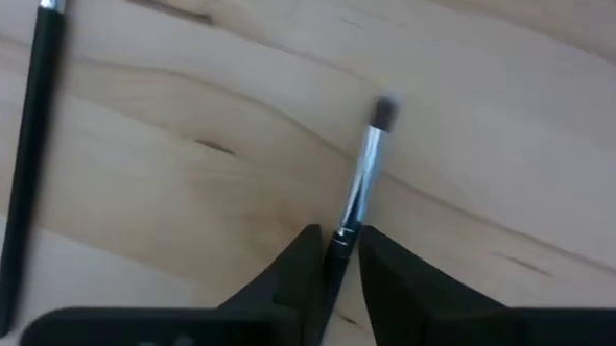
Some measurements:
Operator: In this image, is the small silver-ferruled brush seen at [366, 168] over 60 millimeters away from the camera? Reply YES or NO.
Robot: YES
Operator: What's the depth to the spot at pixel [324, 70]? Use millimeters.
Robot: 94 millimeters
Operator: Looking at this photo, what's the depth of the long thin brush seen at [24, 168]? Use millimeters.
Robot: 92 millimeters
